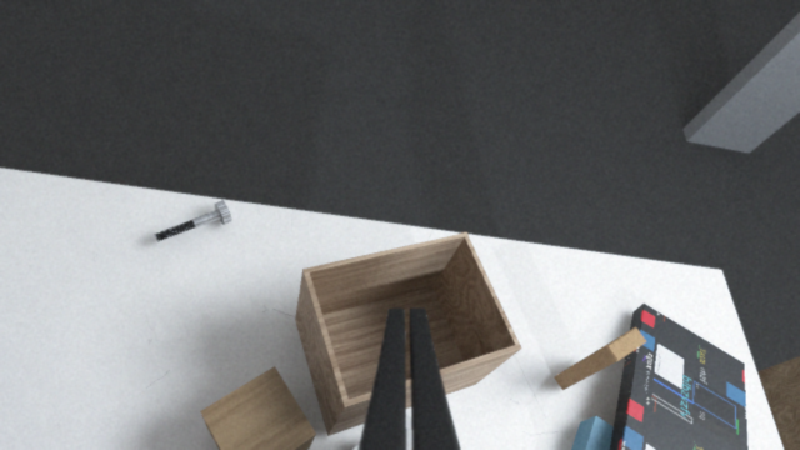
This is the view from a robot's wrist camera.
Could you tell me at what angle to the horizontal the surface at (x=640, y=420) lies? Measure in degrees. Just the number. 11
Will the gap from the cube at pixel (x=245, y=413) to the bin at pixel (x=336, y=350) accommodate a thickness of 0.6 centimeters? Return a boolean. True
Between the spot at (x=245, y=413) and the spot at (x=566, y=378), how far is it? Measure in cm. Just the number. 18.3
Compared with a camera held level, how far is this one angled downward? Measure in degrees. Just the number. 56
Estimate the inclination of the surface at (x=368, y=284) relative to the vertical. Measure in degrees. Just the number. 0
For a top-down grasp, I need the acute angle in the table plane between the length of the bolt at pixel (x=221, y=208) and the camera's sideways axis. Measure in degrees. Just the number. 34
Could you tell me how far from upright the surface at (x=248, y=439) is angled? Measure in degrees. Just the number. 90
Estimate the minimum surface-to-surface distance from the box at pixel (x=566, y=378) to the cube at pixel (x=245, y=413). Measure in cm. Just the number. 15.1
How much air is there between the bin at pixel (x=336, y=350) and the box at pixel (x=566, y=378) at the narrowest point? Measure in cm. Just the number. 5.1
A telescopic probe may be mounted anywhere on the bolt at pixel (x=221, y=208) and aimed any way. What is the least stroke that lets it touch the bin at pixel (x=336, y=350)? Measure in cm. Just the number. 7.3
